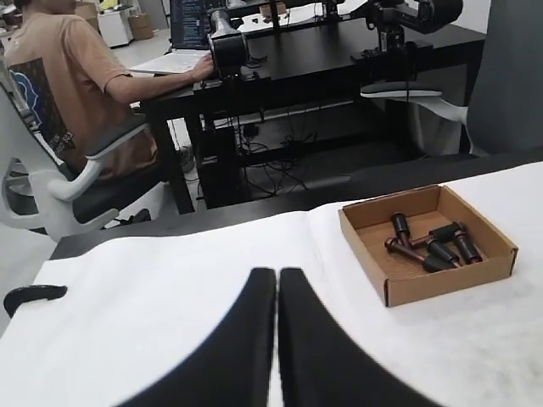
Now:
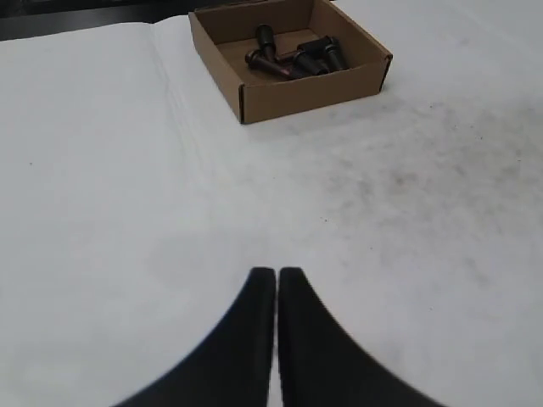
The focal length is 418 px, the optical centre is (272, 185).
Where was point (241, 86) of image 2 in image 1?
[386, 281]
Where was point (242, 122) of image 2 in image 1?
[386, 305]
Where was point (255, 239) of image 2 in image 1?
out of view
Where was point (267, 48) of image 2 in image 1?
[402, 234]
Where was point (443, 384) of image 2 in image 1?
out of view
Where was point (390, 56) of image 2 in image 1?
[516, 249]
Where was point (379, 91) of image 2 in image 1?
[510, 274]
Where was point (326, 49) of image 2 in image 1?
[455, 235]
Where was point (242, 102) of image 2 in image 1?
[386, 292]
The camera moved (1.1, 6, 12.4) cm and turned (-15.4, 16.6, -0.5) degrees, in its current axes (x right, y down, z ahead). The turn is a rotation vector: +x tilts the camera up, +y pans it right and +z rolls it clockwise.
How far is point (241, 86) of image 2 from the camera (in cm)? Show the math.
Match in image 1: (386, 281)
Lens distortion: small
Corrected for the turn = (386, 281) rotated by (15.4, -16.6, 0.5) degrees = (260, 165)
Parallax in y = 165 - 86 = 79 px
Pixels from centre = 165 - 185 = -20 px
Depth = (focal length * move down - pixels from centre * move ahead) / parallax = (418 * 6 - (-20) * 12.4) / 79 = (2508 - (-248)) / 79 = 2756 / 79 = 34.9 cm
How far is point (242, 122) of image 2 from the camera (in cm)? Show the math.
Match in image 1: (386, 305)
Lens distortion: small
Corrected for the turn = (386, 305) rotated by (15.4, -16.6, 0.5) degrees = (259, 187)
Parallax in y = 187 - 122 = 65 px
Pixels from centre = 187 - 185 = 2 px
Depth = (focal length * move down - pixels from centre * move ahead) / parallax = (418 * 6 - 2 * 12.4) / 65 = (2508 - 24.8) / 65 = 2483.2 / 65 = 38.2 cm
